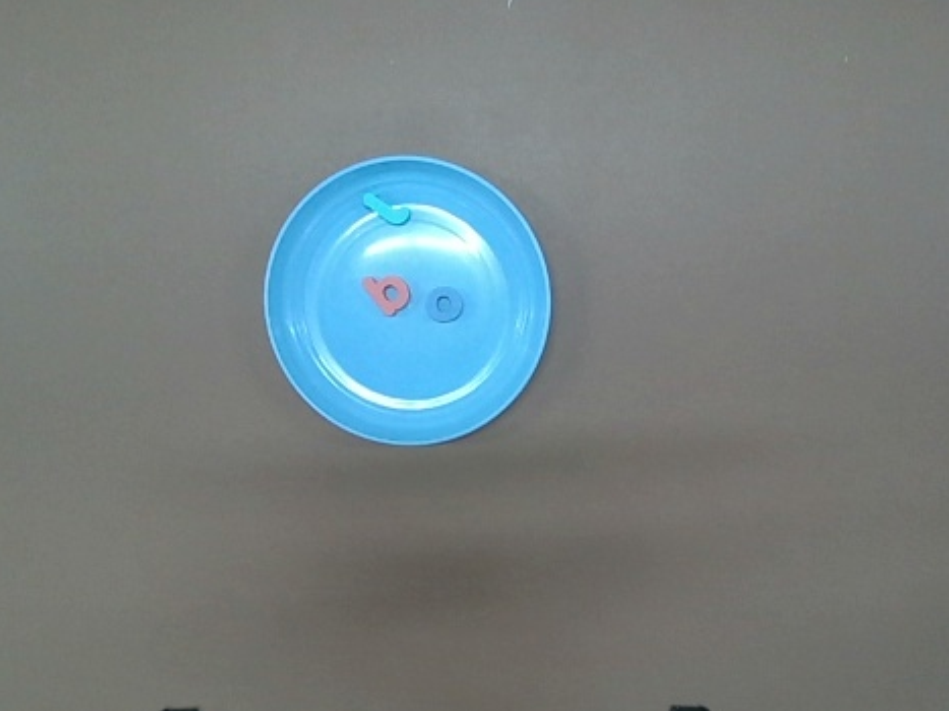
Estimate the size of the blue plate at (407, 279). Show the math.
Real size ~ 19.7 cm
Edge pixels: (407, 157), (407, 443)
Apparent size = 443 - 157 = 286 px
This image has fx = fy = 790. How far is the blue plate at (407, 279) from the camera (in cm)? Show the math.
Depth = focal length * real size / apparent size = 790 * 19.7 / 286 = 54.4 cm
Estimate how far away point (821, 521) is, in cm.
59.5
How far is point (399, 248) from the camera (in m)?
0.554
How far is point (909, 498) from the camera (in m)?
0.592
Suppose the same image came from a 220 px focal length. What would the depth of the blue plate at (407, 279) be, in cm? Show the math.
Depth = focal length * real size / apparent size = 220 * 19.7 / 286 = 15.2 cm
